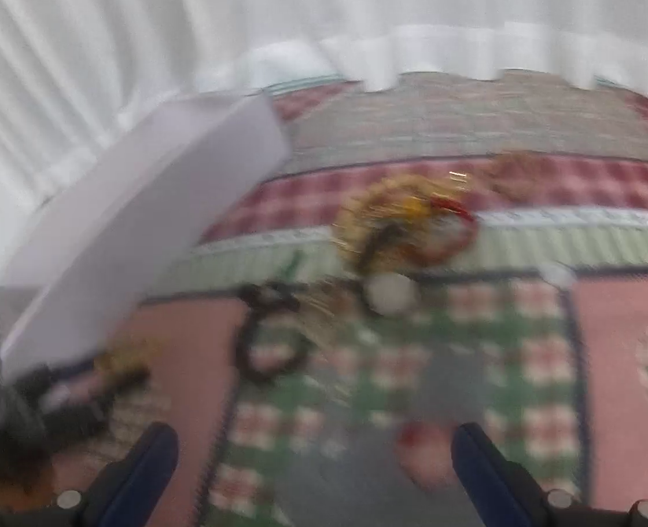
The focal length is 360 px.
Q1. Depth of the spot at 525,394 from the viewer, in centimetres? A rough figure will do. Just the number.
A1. 18

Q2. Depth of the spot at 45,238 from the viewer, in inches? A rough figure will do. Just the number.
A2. 19

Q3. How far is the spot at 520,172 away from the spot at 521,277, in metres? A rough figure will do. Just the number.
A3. 0.14

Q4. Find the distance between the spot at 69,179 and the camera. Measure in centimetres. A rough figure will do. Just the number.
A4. 83

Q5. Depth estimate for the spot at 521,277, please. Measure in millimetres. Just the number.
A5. 236

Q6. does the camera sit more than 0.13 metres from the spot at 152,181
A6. yes

